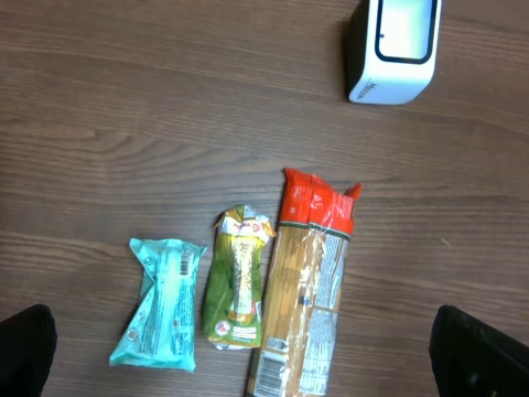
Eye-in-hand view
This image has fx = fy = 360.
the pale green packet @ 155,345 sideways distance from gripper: 3 inches left
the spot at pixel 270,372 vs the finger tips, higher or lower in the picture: lower
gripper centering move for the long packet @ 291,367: 2 inches right, 9 inches down
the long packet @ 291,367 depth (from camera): 14 inches
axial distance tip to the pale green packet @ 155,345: 7 inches
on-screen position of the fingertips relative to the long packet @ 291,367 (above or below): above
